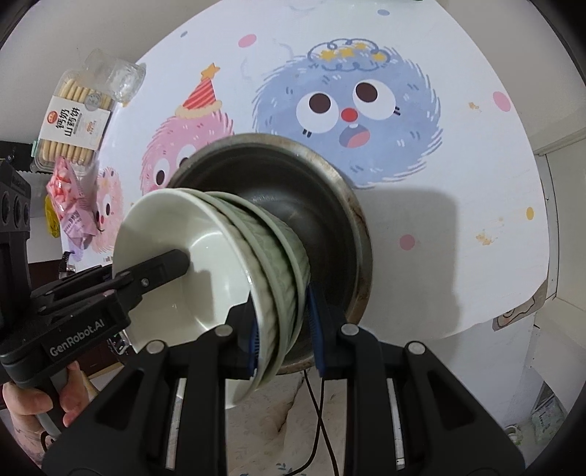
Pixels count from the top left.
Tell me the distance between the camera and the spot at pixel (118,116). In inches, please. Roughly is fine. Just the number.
11

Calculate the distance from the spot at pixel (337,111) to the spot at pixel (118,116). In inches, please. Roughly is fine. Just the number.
15

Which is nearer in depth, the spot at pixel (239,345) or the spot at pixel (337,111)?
spot at pixel (239,345)

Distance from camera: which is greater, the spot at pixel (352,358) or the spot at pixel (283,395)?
spot at pixel (283,395)

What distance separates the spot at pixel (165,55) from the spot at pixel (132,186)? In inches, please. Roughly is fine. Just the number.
9

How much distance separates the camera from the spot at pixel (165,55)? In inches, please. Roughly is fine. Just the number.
10

